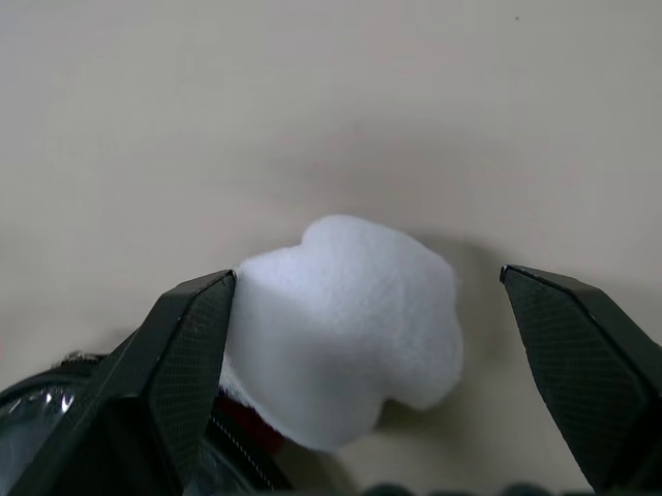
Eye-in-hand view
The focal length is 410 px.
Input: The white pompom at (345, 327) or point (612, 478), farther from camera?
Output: Measured from the camera, the farther of the white pompom at (345, 327) and point (612, 478) is the white pompom at (345, 327).
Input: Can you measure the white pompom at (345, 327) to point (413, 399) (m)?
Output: A straight line from the white pompom at (345, 327) to point (413, 399) would be 0.025 meters long.
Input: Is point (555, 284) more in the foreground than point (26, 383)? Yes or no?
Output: Yes
